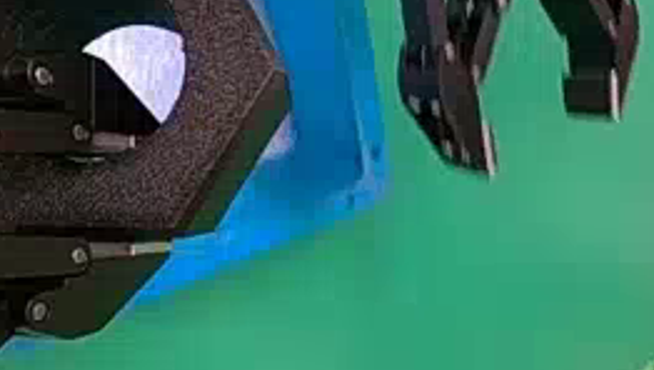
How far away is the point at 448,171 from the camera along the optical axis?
511 mm

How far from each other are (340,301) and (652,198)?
1.575 ft

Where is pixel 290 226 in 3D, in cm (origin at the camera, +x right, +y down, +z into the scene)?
(-2.1, 2.5, 32.8)

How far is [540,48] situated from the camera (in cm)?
53.0

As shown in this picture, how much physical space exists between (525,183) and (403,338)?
0.211 m

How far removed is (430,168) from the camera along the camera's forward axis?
0.501m

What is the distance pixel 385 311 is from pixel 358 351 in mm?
46

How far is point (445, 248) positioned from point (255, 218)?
0.264m

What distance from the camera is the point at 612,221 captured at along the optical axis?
655mm

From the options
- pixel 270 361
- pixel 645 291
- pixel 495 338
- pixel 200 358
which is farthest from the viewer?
pixel 645 291

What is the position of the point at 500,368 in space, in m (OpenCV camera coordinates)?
(0.206, 0.218, 0.617)

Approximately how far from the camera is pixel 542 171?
573mm

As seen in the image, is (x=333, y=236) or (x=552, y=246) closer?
(x=333, y=236)

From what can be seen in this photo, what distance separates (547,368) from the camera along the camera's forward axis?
0.662 m

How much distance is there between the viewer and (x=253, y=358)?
18.24 inches

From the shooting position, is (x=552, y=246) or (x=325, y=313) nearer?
(x=325, y=313)

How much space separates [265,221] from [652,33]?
0.553 meters

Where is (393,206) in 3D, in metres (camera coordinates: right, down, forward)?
(0.061, 0.020, 0.492)

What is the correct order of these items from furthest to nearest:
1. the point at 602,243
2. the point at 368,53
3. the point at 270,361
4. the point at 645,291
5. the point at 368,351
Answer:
the point at 645,291
the point at 602,243
the point at 368,351
the point at 270,361
the point at 368,53

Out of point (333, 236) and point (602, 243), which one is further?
point (602, 243)

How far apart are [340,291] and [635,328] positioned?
20.45 inches

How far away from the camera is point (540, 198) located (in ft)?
1.903

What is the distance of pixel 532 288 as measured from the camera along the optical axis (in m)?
0.611
